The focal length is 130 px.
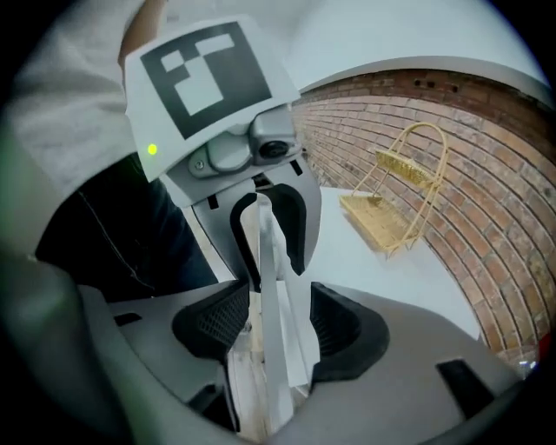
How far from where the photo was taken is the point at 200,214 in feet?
0.340

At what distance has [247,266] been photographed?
119mm

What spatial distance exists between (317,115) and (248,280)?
1.649 m

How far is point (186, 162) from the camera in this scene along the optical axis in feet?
0.290

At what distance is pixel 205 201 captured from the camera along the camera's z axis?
10.4 cm

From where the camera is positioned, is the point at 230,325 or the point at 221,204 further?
the point at 221,204

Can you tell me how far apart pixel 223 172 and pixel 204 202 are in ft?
0.102

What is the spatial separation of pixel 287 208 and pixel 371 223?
0.345 meters

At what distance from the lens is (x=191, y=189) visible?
0.096 metres

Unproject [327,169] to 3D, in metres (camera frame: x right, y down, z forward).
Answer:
(0.433, -0.445, 1.095)

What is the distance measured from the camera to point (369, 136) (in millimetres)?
623

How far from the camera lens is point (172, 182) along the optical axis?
90mm

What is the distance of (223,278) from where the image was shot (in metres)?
0.878

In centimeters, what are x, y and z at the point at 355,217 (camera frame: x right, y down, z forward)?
(21.4, -0.6, 33.4)

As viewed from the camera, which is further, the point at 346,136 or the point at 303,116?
the point at 303,116

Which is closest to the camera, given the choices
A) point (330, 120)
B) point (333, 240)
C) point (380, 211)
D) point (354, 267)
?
point (354, 267)

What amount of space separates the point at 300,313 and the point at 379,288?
0.183 meters
